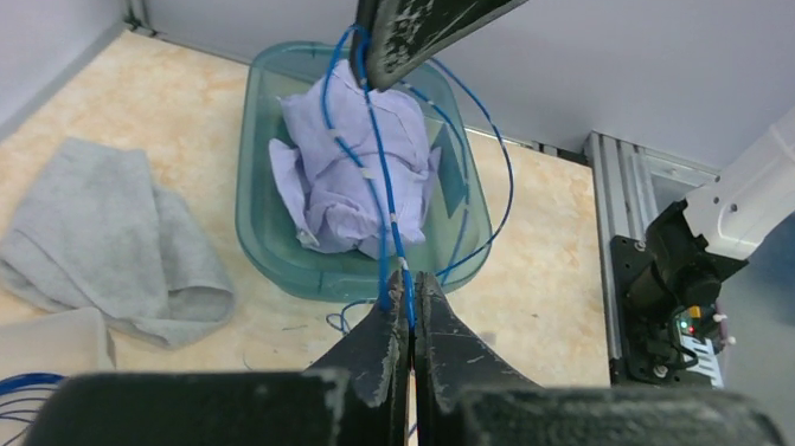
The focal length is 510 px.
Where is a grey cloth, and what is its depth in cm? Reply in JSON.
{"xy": [107, 249], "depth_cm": 45.6}
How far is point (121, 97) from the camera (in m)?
0.639
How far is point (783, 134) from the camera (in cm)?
41.9
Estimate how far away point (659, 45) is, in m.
0.699
